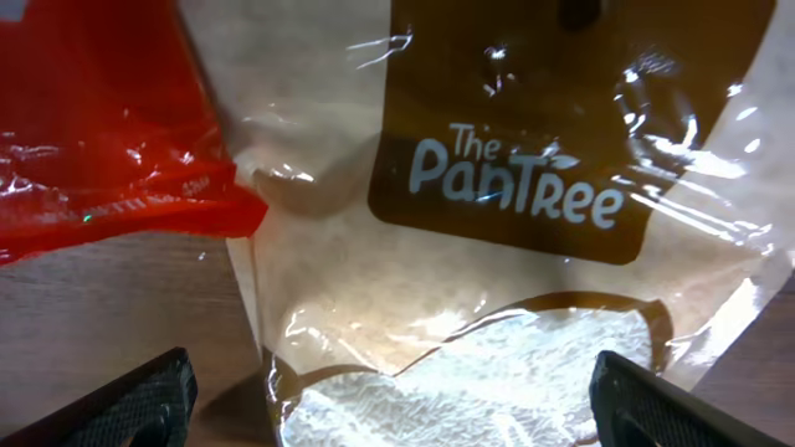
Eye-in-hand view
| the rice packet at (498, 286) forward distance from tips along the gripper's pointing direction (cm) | 1.4 |
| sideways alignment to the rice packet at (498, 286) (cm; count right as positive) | 2.7 |
